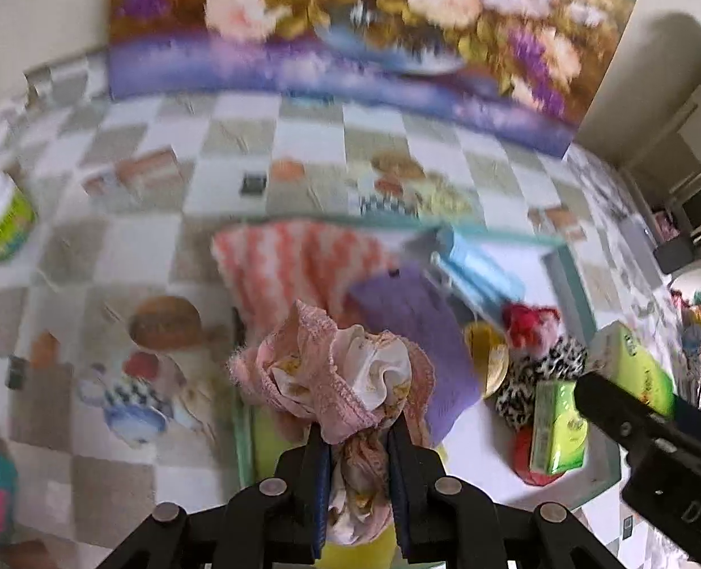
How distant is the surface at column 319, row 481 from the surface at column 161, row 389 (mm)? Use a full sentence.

The distance separating the surface at column 161, row 389 and the surface at column 319, row 481 is roughly 159 mm.

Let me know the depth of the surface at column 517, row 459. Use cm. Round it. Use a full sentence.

The estimated depth of the surface at column 517, row 459 from the camera is 21 cm.

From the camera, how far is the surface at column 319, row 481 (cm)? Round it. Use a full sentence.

In camera coordinates, the surface at column 319, row 481 has a depth of 8 cm.

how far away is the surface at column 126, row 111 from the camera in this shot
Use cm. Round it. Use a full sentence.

The depth of the surface at column 126, row 111 is 29 cm.

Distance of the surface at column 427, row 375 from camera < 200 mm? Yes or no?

yes

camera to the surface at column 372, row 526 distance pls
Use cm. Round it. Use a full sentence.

The surface at column 372, row 526 appears at a camera distance of 10 cm.

